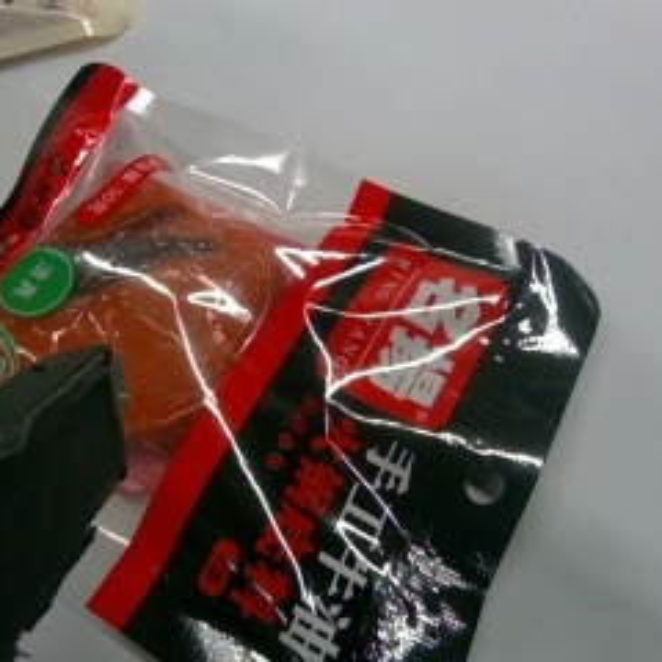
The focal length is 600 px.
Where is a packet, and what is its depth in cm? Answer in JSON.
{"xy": [348, 337], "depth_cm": 13.6}
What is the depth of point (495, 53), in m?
0.194
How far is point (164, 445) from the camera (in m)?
0.122
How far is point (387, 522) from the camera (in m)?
0.121
